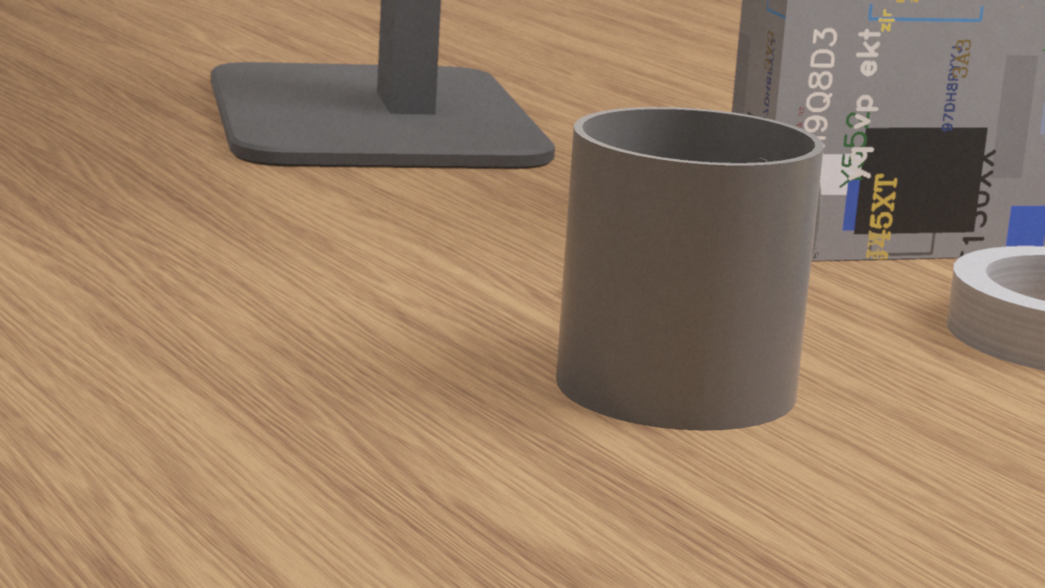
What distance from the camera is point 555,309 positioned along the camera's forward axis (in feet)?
2.777

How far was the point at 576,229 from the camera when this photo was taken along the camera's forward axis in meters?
0.732

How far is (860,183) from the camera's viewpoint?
36.70 inches

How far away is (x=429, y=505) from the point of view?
0.647 m

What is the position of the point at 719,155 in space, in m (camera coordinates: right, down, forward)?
(0.074, -0.052, 0.781)

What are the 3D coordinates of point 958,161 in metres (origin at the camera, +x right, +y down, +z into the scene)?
(0.198, -0.060, 0.942)

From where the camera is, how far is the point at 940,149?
938 mm

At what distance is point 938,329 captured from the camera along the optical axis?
853 mm

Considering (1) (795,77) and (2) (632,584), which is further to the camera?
(1) (795,77)

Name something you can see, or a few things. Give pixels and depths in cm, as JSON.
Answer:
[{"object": "monitor", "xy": [378, 108], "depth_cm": 114.3}]

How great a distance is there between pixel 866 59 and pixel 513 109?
0.293 metres

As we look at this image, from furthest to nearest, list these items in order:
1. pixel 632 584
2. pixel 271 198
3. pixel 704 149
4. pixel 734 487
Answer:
pixel 271 198 → pixel 704 149 → pixel 734 487 → pixel 632 584

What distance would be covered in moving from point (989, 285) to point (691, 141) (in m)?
0.145

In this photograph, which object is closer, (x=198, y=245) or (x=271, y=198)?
(x=198, y=245)

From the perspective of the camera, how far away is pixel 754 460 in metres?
0.701

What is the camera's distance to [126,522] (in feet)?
2.037

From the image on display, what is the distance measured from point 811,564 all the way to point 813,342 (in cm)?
21.6

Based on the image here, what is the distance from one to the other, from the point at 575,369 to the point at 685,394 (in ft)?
0.143
